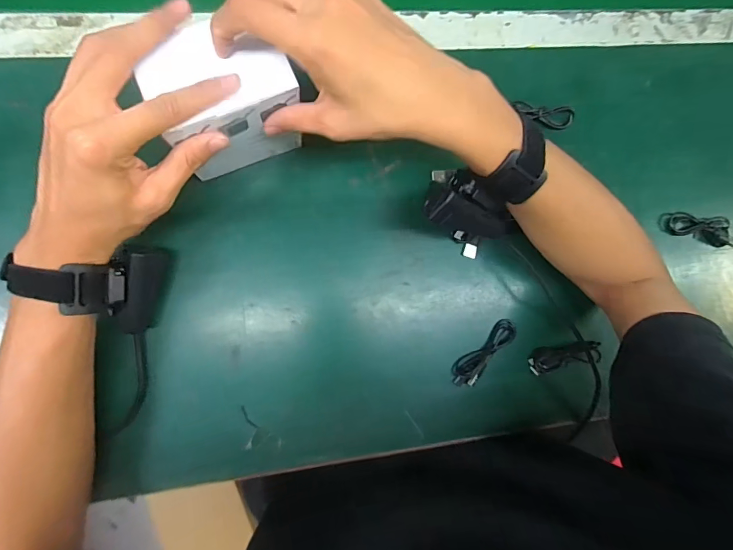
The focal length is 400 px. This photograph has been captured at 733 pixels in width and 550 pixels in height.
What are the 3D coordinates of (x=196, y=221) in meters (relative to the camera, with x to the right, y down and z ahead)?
(-0.153, -0.048, 0.364)

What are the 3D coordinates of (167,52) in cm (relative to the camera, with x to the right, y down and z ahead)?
(-12.9, -14.5, 26.4)

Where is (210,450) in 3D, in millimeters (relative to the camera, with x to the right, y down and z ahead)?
(-140, 157, 359)

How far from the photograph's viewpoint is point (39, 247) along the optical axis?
0.274 meters

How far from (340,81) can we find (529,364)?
319 mm

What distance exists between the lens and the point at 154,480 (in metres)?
0.345

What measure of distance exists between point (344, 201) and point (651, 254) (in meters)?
0.274

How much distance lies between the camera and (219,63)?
27.2 cm

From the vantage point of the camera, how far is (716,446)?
0.238 m

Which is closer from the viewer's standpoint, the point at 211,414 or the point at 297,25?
the point at 297,25

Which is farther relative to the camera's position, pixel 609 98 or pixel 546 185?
pixel 609 98

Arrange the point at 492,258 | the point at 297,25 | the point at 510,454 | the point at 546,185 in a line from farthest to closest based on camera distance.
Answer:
the point at 492,258 > the point at 510,454 > the point at 546,185 > the point at 297,25

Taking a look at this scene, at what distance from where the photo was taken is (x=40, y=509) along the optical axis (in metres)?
0.288

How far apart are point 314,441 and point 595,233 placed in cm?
30.4

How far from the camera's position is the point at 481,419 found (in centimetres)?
39.0

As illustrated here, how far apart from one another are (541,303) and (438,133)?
0.729ft

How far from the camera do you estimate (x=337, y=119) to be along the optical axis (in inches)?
10.53

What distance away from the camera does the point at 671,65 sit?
0.454 metres

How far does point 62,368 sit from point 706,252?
62.2cm

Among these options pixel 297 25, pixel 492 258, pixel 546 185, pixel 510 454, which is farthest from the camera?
pixel 492 258

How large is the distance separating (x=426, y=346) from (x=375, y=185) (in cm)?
16.7

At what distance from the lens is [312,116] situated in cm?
28.1

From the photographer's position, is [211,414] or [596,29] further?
[596,29]
